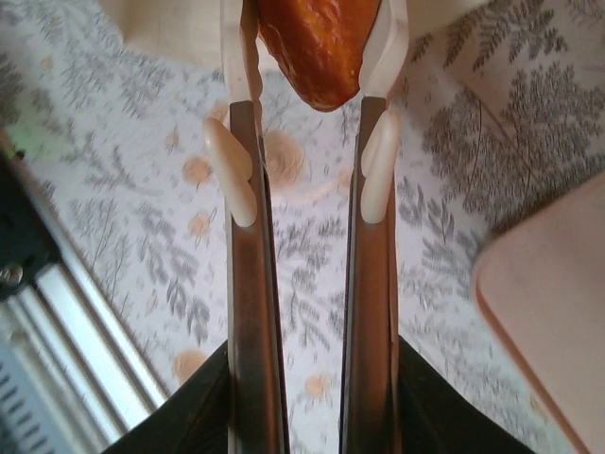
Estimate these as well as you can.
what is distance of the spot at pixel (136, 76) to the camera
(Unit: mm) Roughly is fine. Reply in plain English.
Its depth is about 261 millimetres.

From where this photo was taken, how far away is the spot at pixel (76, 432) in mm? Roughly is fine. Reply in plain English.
It's 275 millimetres away.

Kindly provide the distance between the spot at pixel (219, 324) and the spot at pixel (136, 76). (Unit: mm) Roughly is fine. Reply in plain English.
I'd say 187 millimetres.

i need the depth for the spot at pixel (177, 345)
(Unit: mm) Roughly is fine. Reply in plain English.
Somewhere near 264 millimetres.

